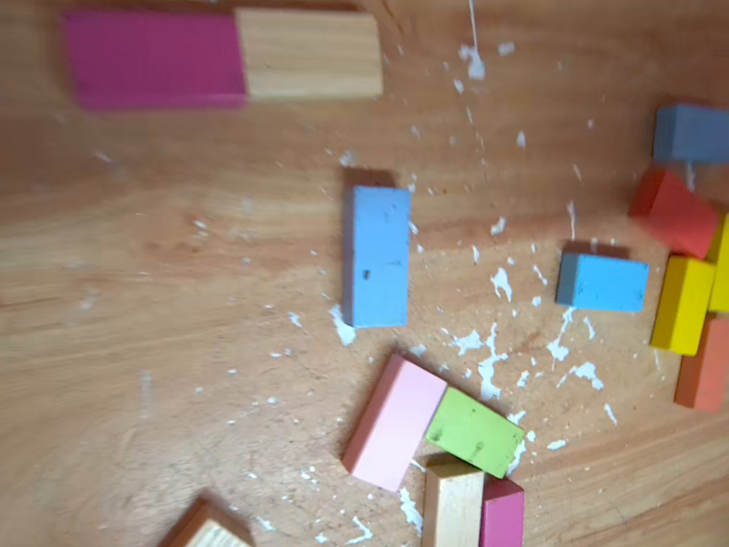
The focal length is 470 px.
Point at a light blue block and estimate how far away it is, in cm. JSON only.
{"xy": [376, 258], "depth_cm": 21.9}
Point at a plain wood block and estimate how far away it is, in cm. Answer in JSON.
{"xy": [308, 55], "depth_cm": 19.4}
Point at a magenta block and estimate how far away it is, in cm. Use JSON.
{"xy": [153, 58], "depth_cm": 17.3}
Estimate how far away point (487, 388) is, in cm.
27.4
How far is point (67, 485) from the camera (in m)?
0.194
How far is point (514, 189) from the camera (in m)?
0.260
